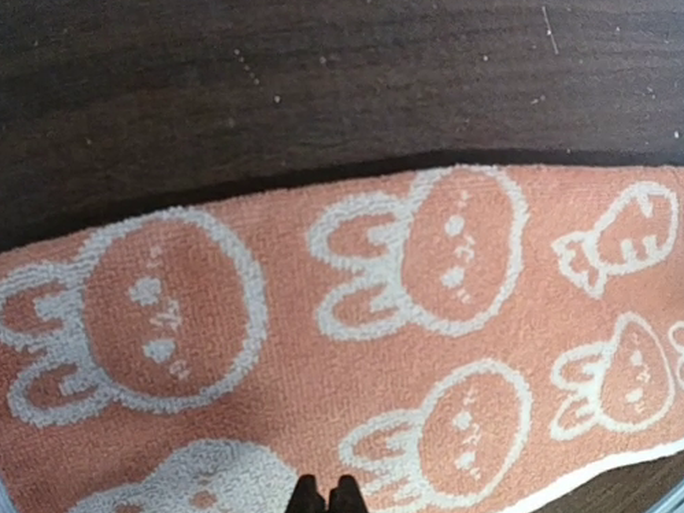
Measured from the camera, point column 13, row 314 is nine centimetres away.
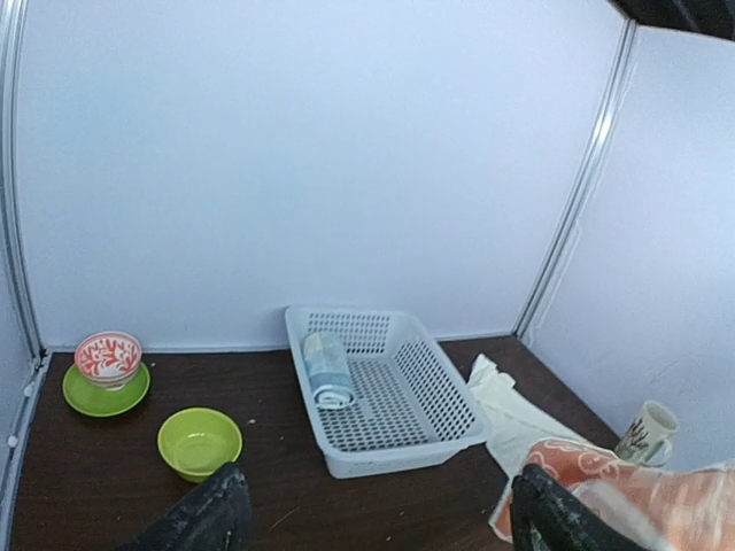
Measured from the camera, point column 575, row 40 is sixty-seven centimetres away.
